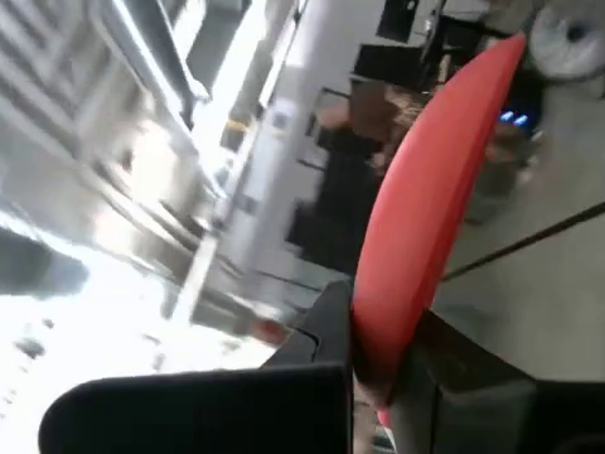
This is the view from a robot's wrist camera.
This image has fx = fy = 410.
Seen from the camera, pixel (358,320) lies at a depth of 0.3 feet.
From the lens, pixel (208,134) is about 14.7 feet away.
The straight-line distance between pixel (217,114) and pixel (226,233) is 4.2 feet.
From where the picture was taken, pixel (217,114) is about 14.6 feet away.
